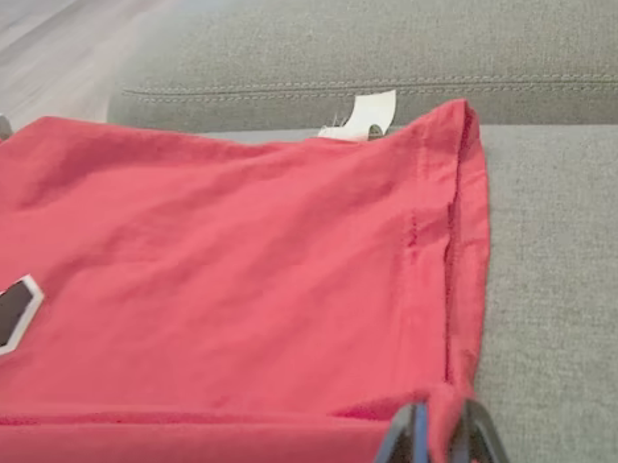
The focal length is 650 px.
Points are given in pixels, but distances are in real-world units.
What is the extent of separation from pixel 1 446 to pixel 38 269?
0.415 feet

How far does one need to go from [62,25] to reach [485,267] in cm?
195.2

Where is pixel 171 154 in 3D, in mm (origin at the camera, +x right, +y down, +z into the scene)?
(-60, -32, 322)

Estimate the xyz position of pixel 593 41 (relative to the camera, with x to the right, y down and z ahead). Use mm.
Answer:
(191, -129, 444)

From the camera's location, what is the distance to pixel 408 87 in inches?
18.62

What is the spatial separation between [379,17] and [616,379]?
1.320ft

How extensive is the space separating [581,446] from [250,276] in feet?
0.408

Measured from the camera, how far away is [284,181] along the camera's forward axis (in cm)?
28.8

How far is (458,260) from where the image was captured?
0.222 meters

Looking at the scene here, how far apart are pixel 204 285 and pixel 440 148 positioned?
0.393ft

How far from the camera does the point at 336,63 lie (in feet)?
1.643

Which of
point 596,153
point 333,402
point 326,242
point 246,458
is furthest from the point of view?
point 596,153

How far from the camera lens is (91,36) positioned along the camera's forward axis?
1.856m

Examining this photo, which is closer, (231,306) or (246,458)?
(246,458)

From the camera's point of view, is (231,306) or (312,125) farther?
(312,125)

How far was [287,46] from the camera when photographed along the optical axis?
0.525m

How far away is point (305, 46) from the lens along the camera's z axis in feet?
1.703

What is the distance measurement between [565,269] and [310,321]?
8.8 centimetres

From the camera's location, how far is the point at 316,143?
1.017 ft

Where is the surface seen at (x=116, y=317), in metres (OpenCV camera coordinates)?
(-0.061, 0.028, 0.224)

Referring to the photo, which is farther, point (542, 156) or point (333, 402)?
point (542, 156)

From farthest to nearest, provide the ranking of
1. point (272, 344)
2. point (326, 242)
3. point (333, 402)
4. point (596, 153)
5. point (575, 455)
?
point (596, 153) → point (326, 242) → point (272, 344) → point (333, 402) → point (575, 455)

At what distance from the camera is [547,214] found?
0.244 meters
